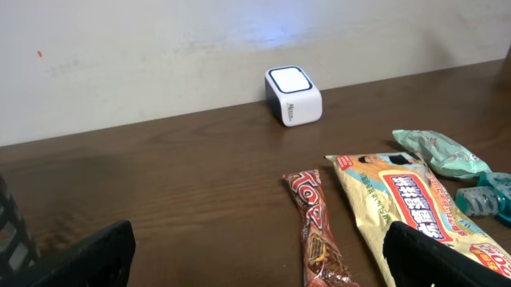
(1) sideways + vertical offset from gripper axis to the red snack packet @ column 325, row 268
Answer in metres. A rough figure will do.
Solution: Right 0.06 m, down 0.13 m.
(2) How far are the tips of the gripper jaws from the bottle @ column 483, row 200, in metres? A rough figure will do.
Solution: 0.32 m.
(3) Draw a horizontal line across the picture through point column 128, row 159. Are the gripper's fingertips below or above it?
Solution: Below.
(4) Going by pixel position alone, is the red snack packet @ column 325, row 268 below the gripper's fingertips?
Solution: Yes.
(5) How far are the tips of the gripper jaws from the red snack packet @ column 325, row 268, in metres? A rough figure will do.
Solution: 0.17 m.
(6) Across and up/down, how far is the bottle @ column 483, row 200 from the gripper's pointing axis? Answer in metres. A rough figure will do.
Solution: Right 0.25 m, down 0.11 m.
